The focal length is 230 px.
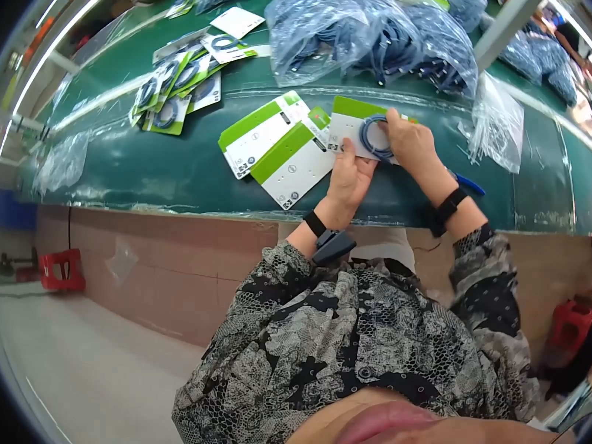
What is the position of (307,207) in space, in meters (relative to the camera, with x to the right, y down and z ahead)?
(0.022, -0.026, 0.429)

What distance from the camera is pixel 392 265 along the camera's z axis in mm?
488

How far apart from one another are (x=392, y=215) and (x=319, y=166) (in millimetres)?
165

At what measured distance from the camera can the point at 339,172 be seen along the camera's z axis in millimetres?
366

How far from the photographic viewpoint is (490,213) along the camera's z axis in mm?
363

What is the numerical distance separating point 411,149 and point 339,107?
0.461 feet

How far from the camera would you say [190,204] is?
462mm

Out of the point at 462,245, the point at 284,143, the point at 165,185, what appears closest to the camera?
the point at 462,245

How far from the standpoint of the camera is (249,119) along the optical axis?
0.427 m

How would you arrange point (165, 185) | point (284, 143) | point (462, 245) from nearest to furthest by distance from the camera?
point (462, 245)
point (284, 143)
point (165, 185)

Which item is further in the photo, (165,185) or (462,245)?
(165,185)

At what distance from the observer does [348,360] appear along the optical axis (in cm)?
19.5

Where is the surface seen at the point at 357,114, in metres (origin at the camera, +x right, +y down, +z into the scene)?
(0.105, -0.185, 0.351)

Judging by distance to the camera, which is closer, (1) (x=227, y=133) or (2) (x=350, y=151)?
(2) (x=350, y=151)

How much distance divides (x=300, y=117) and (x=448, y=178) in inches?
11.50

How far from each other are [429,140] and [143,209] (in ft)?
2.085

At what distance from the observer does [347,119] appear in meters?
0.361

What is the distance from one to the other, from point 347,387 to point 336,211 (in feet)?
0.884

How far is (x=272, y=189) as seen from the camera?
0.421 meters

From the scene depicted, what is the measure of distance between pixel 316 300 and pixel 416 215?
25.8 cm

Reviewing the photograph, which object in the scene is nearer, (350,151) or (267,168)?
(350,151)

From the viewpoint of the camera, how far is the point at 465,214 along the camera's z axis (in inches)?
11.12

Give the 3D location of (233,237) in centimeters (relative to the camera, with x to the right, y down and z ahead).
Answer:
(-33.1, 8.2, 117.0)
